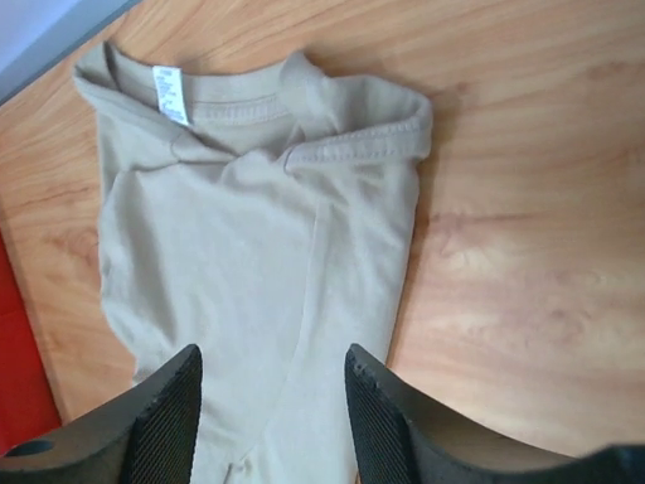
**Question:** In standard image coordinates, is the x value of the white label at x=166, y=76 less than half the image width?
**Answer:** Yes.

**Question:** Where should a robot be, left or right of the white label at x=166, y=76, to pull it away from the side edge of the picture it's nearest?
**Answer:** Right.

